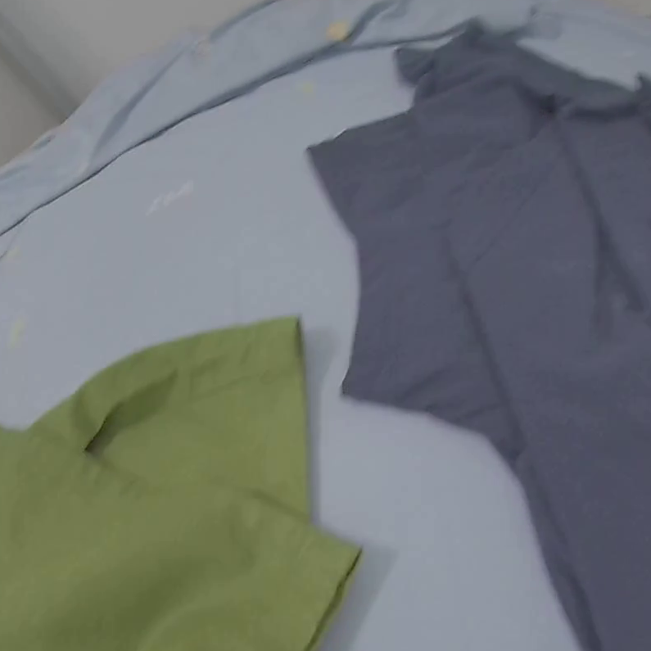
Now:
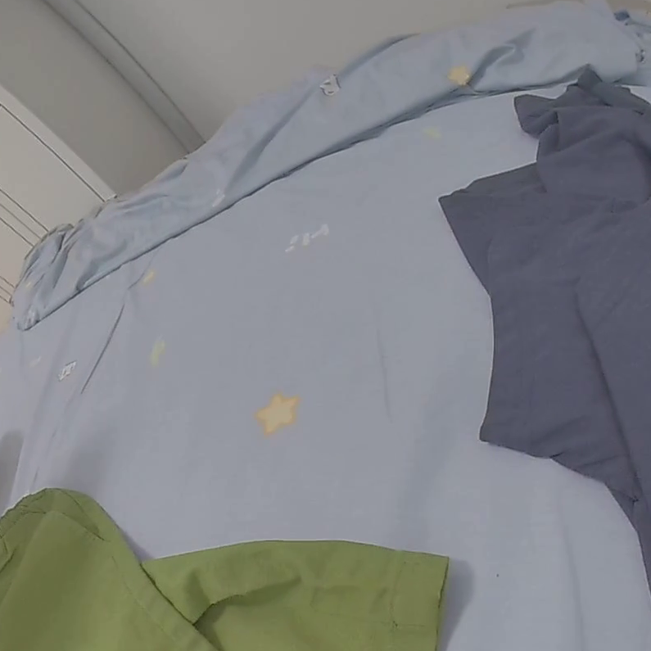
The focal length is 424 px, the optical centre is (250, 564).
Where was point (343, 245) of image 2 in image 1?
[206, 202]
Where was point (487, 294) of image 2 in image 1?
[353, 241]
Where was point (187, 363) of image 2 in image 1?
[45, 341]
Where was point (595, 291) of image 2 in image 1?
[469, 231]
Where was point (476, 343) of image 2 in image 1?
[340, 294]
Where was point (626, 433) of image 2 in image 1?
[504, 378]
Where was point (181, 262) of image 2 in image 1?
[44, 234]
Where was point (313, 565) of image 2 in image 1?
[167, 553]
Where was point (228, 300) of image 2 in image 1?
[88, 270]
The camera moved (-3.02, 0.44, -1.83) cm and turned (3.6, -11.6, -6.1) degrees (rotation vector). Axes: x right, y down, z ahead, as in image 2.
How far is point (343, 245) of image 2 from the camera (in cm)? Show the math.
In image 1: (206, 202)
Lens distortion: too large to triangulate
Estimated depth ≈ 32.9 cm
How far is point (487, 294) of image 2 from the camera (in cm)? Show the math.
In image 1: (353, 241)
Lens distortion: too large to triangulate
Estimated depth ≈ 22.9 cm
